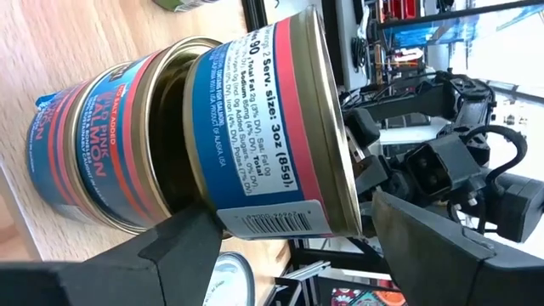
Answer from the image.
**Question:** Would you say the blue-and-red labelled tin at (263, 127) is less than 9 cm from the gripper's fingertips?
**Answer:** Yes.

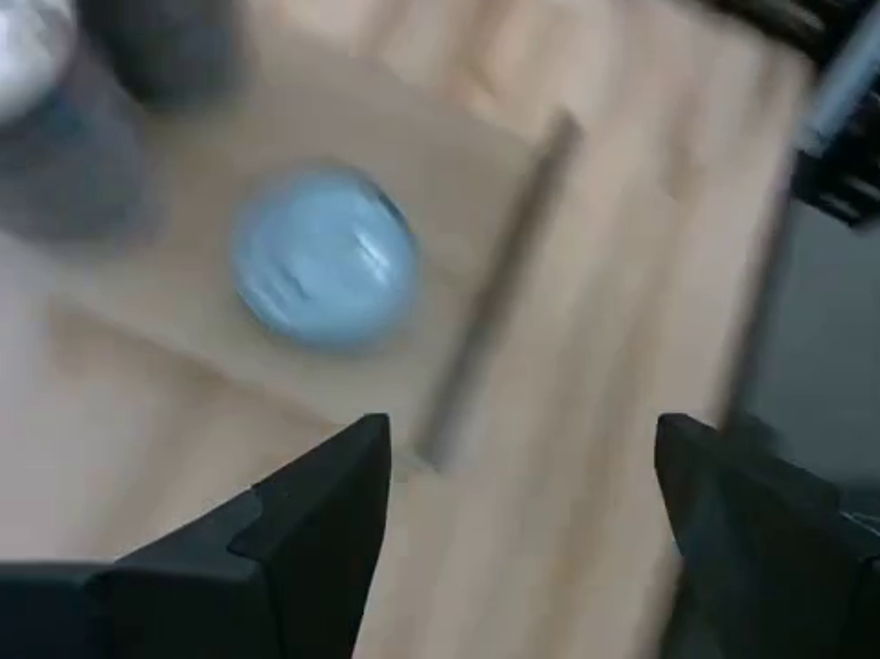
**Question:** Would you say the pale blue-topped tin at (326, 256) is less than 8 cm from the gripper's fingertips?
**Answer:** No.

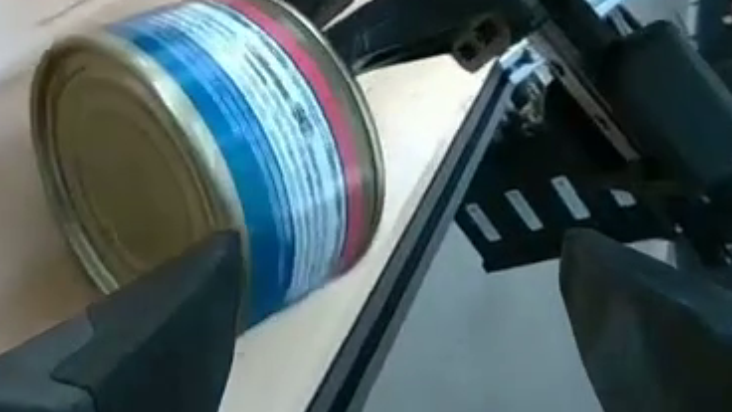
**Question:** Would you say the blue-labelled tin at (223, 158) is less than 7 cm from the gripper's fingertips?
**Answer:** Yes.

